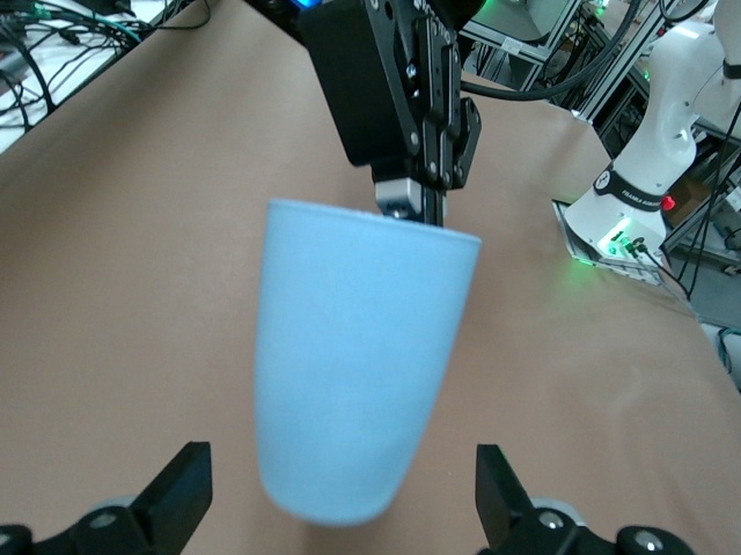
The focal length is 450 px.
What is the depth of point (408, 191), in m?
0.255
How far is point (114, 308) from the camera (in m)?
0.499
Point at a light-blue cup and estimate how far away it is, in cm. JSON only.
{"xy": [364, 291], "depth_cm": 20.2}
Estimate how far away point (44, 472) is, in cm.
37.9
